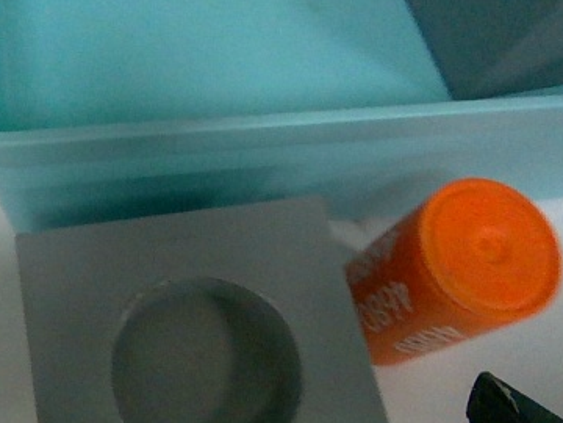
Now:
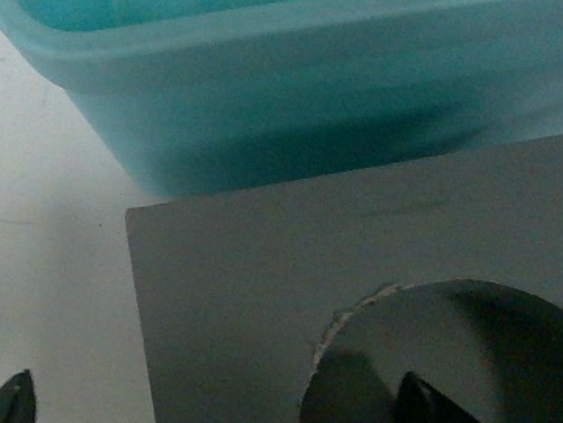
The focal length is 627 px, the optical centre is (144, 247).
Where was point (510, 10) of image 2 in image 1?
[217, 137]
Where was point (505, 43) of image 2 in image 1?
[224, 153]
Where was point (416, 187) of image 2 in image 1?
[180, 226]
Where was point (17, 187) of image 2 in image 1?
out of view
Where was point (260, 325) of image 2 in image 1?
[92, 298]
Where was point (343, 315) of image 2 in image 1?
[138, 293]
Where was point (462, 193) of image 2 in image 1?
[203, 230]
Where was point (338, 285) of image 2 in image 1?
[136, 277]
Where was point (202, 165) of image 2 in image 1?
[65, 222]
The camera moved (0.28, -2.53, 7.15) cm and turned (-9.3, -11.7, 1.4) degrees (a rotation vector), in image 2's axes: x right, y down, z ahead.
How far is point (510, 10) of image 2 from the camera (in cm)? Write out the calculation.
Match in image 1: (217, 137)
Lens distortion: small
With the camera's turn undone = (217, 137) rotated by (9.3, 11.7, -1.4) degrees = (354, 16)
Disparity in x = 354 − 510 = -156 px
Pixels from centre = 354 − 144 = 210 px
Depth = (focal length × move right − pixels from centre × move ahead) / disparity = (627 × 0.28 − 210 × 7.15) / (-156) = (175.56 − 1501.5) / (-156) = -1325.94 / (-156) = 8.5 cm
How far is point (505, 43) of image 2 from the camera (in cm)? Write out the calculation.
Match in image 1: (224, 153)
Lens distortion: small
With the camera's turn undone = (224, 153) rotated by (9.3, 11.7, -1.4) degrees = (362, 34)
Disparity in x = 362 − 505 = -143 px
Pixels from centre = 362 − 144 = 218 px
Depth = (focal length × move right − pixels from centre × move ahead) / disparity = (627 × 0.28 − 218 × 7.15) / (-143) = (175.56 − 1558.7) / (-143) = -1383.14 / (-143) = 9.7 cm
